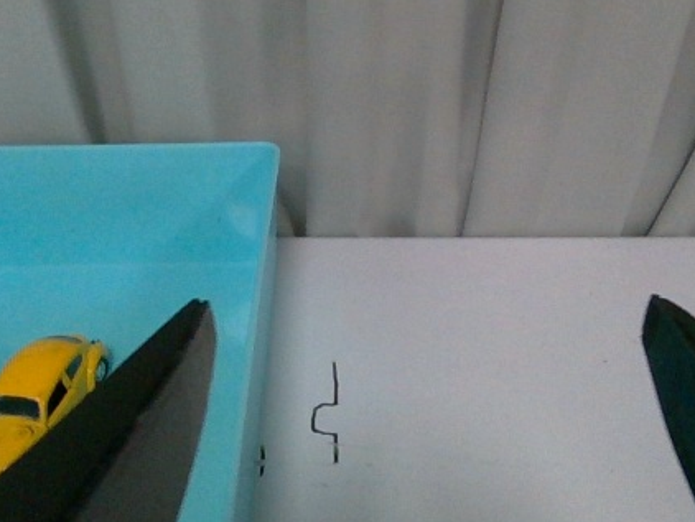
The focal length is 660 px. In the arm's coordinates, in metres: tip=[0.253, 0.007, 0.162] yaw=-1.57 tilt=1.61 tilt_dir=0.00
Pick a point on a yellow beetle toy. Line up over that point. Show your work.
Yellow beetle toy: pixel (23, 412)
Where the gripper would land: below the image
Offset right in the image ≈ -0.177 m
Offset up in the image ≈ 0.162 m
Image right, in the arm's axes = (cos(yaw), sin(yaw)) = (cos(-1.57), sin(-1.57)) = (0.001, -1.000)
Image up, in the arm's axes = (-sin(yaw), cos(yaw)) = (1.000, 0.001)
Move = offset right · image right + offset up · image up = -0.177 · (0.001, -1.000) + 0.162 · (1.000, 0.001) = (0.162, 0.177) m
New position = tip + move = (0.253, 0.007) + (0.162, 0.177) = (0.415, 0.184) m
Distance to move = √(0.162² + 0.177²) = 0.240 m
Lined up before the move (within 0.02 m)? 0.240 ≥ 0.02, so no
